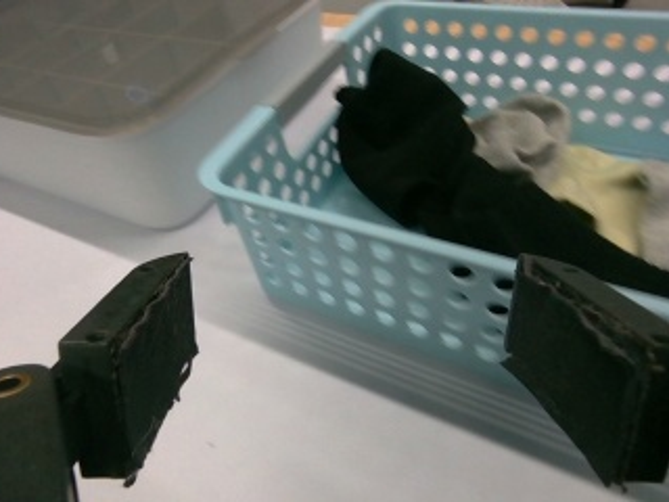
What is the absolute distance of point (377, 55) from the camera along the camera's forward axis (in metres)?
0.259

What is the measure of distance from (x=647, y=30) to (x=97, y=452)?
0.317 m

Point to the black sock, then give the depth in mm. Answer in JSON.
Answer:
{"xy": [423, 157], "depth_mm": 253}

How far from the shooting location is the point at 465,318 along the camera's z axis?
0.587 ft

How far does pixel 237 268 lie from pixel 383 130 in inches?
4.64

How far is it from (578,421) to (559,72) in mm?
268

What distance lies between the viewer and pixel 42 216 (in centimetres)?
31.3

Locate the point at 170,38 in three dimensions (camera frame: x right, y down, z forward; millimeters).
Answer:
(-139, -179, 375)

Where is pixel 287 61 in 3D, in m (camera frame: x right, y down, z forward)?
(-0.035, -0.138, 0.328)

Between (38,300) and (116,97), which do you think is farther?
(116,97)

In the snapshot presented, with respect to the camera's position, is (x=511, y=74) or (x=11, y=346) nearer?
(x=11, y=346)

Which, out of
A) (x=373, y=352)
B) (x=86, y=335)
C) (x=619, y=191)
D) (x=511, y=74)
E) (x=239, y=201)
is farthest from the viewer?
(x=511, y=74)

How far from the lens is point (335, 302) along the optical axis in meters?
0.216

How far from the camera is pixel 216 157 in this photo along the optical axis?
0.201 m

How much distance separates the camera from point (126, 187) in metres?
0.259

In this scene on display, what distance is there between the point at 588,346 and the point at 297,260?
0.140 meters

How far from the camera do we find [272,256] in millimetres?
211

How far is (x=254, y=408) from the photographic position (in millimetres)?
205
